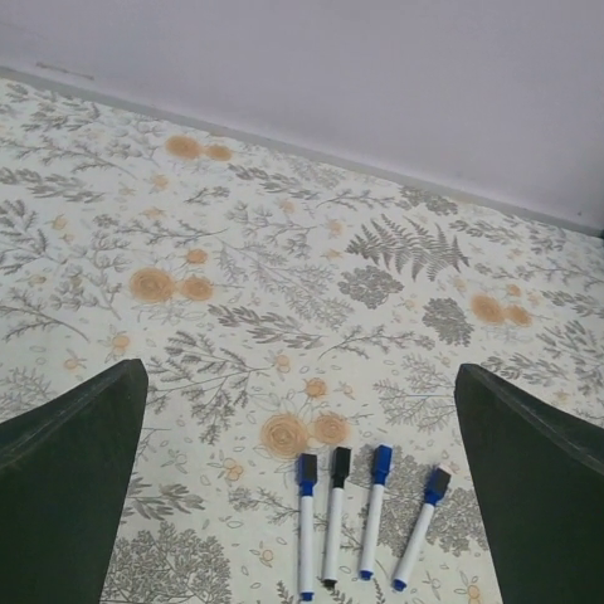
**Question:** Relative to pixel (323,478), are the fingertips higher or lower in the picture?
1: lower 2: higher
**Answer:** 2

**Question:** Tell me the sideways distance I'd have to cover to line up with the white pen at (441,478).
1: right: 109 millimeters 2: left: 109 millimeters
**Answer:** 1

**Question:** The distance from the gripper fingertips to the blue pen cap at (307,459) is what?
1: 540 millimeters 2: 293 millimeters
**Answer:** 2

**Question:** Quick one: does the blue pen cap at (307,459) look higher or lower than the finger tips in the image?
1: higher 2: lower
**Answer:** 2

